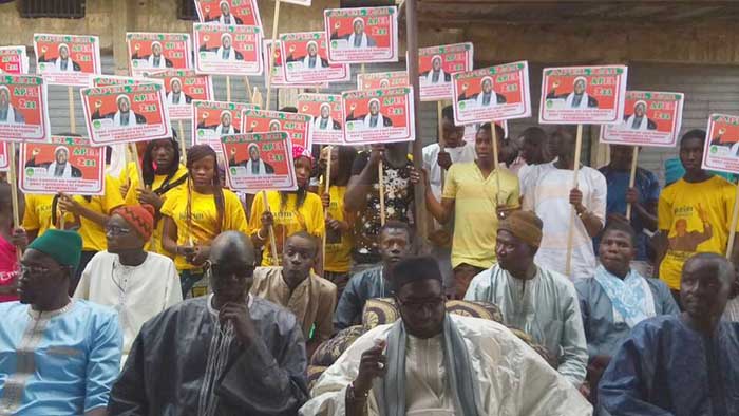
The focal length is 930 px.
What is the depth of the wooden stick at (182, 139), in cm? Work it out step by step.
Endpoints: (179, 120), (183, 164)
Physical size ≈ 37.8 cm
Size in the image = sqrt((183 - 179)^2 + (164 - 120)^2) = 44 px
Depth = focal length * physical size / size in the image = 930 * 37.8 / 44 = 799.0 cm
